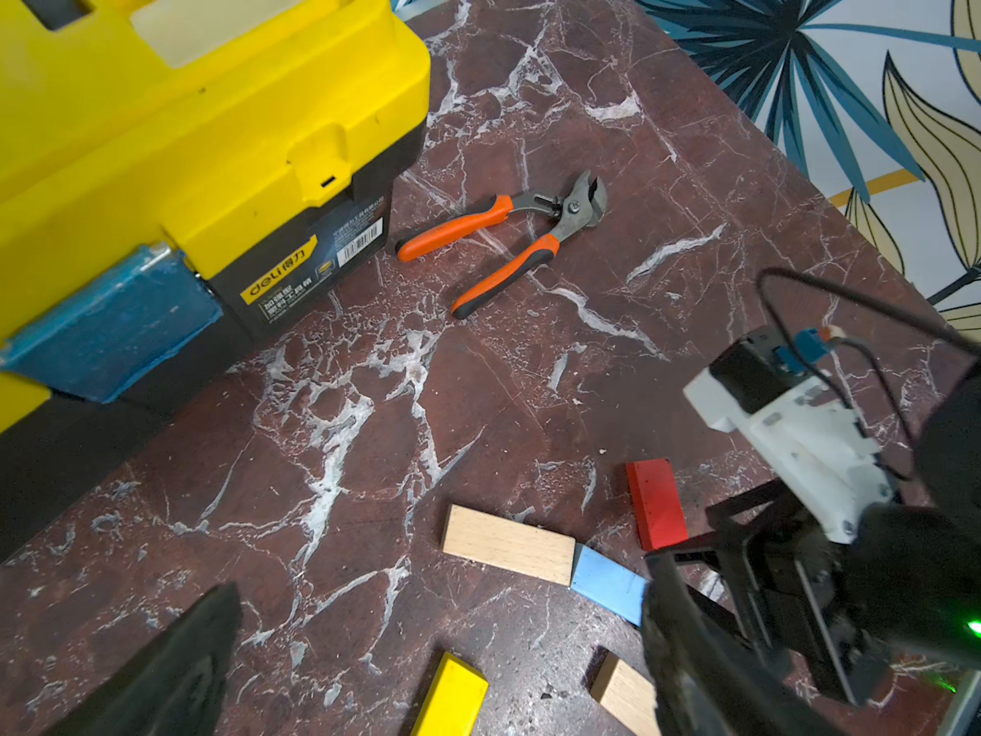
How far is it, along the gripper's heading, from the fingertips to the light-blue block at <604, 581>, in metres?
0.128 metres
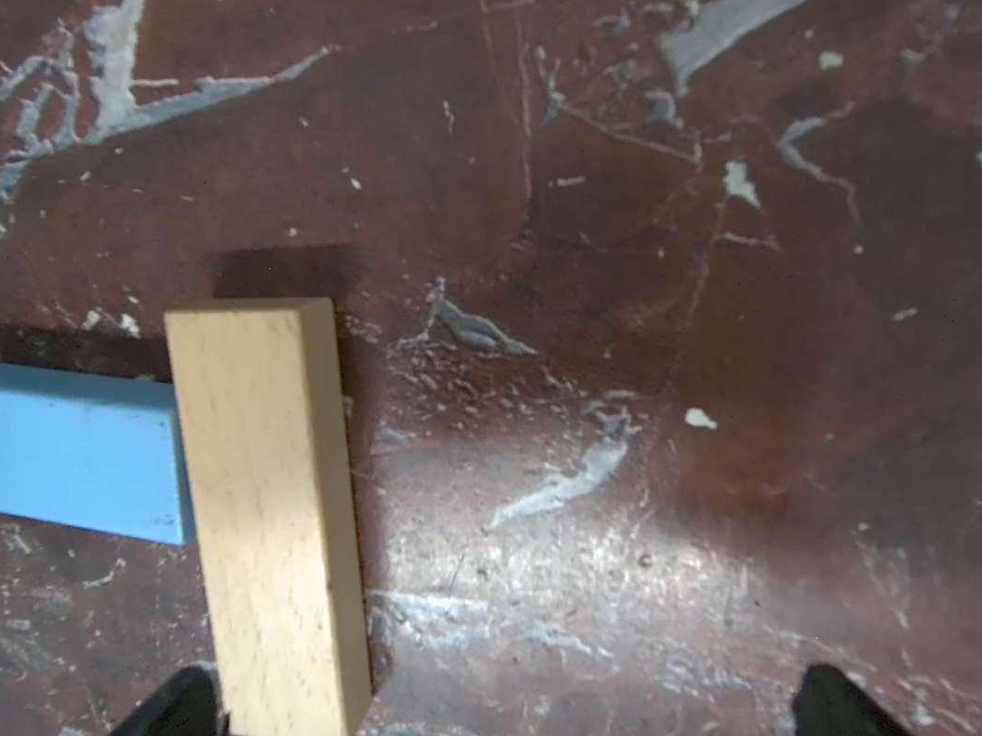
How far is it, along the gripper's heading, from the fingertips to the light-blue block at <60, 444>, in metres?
0.046 metres
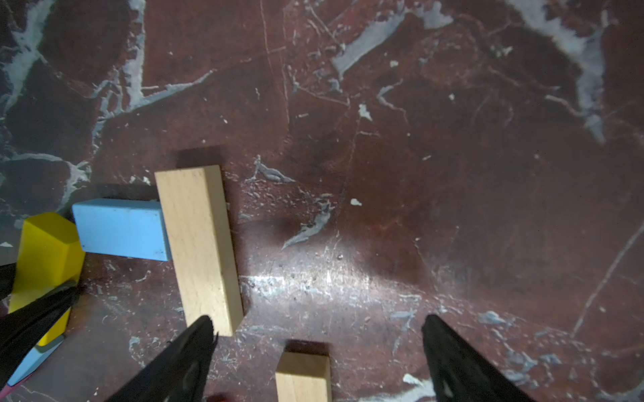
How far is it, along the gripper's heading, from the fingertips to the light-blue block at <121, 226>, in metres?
0.043 metres
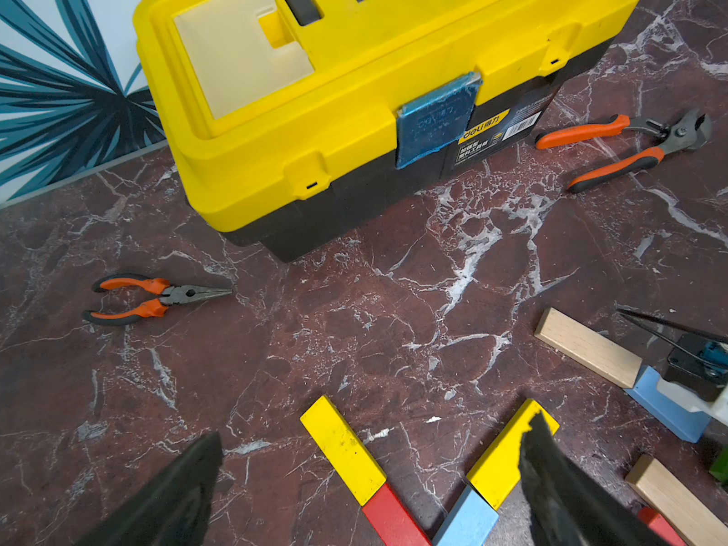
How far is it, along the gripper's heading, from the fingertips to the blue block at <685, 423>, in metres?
0.122 metres
